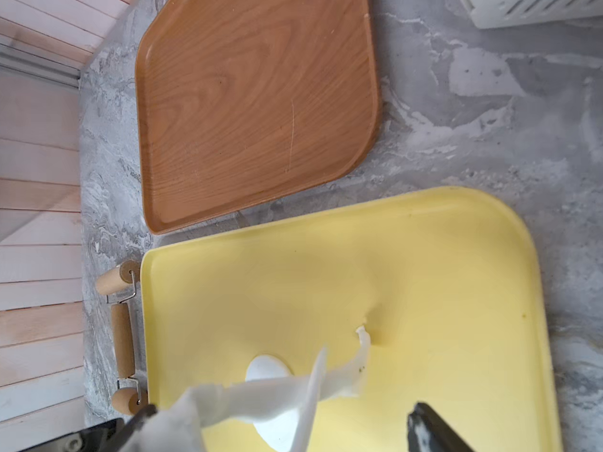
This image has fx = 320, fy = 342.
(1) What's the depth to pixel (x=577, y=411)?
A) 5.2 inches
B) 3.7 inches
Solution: A) 5.2 inches
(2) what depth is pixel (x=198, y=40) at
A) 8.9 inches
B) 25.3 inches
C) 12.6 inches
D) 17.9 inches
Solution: C) 12.6 inches
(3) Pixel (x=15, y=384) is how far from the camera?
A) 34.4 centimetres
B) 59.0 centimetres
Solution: B) 59.0 centimetres
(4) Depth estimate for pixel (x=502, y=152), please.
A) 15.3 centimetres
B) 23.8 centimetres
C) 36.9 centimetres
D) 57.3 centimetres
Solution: A) 15.3 centimetres
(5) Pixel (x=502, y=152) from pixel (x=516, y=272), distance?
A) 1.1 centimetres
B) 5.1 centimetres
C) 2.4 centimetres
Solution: B) 5.1 centimetres
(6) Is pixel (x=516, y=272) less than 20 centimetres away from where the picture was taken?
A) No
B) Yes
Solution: B) Yes
